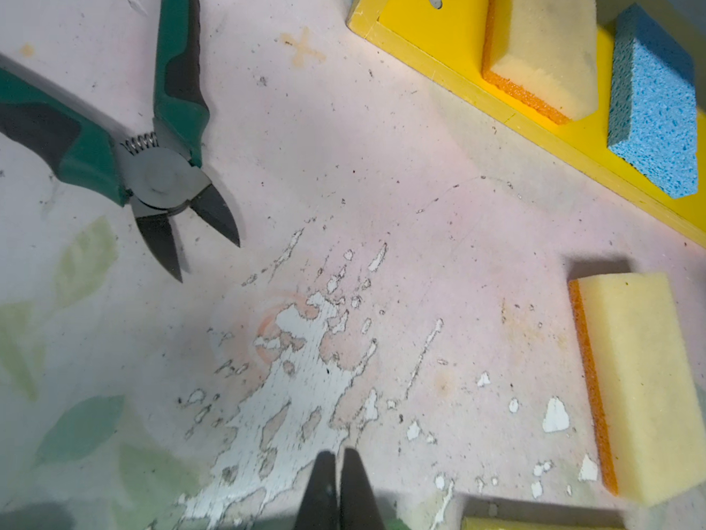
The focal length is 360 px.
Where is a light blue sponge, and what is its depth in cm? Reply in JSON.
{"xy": [653, 114], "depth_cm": 24.9}
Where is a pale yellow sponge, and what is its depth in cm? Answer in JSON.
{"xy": [650, 427], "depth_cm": 19.9}
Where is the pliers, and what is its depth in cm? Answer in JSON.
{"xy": [146, 170], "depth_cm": 13.0}
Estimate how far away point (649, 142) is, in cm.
24.0
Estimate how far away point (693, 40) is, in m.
0.322
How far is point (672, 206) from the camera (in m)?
0.265
